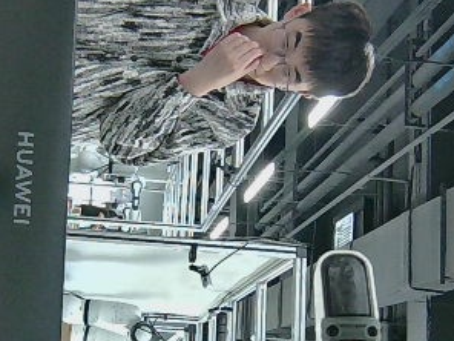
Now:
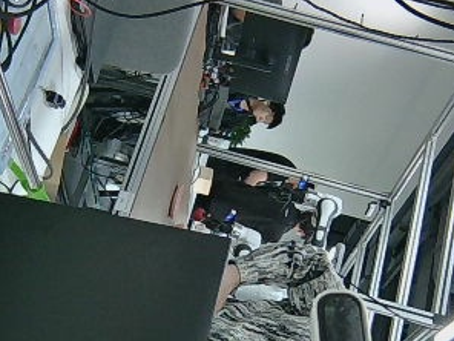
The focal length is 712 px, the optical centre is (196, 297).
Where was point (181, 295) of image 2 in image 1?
[41, 20]
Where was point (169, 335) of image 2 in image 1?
[38, 59]
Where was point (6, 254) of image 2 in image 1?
out of view
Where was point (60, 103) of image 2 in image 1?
out of view
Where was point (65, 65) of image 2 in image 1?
out of view
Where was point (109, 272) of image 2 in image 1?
out of view
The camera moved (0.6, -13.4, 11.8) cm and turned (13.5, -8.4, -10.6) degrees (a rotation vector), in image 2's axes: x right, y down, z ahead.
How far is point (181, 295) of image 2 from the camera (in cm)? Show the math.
Match in image 1: (41, 20)
Lens distortion: small
With the camera's turn undone = (41, 20) rotated by (-13.5, 8.4, 10.6) degrees = (188, 190)
Parallax in y = 190 - 295 = -105 px
Pixels from centre = 190 - 297 = -107 px
Depth = (focal length × move down - pixels from centre × move ahead) / parallax = (712 × (-13.4) - (-107) × 11.8) / (-105) = (-9540.8 - (-1262.6)) / (-105) = -8278.2 / (-105) = 78.8 cm
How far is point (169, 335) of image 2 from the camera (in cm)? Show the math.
Match in image 1: (38, 59)
Lens distortion: small
With the camera's turn undone = (38, 59) rotated by (-13.5, 8.4, 10.6) degrees = (178, 223)
Parallax in y = 223 - 335 = -112 px
Pixels from centre = 223 - 297 = -74 px
Depth = (focal length × move down - pixels from centre × move ahead) / parallax = (712 × (-13.4) - (-74) × 11.8) / (-112) = (-9540.8 - (-873.2)) / (-112) = -8667.6 / (-112) = 77.4 cm
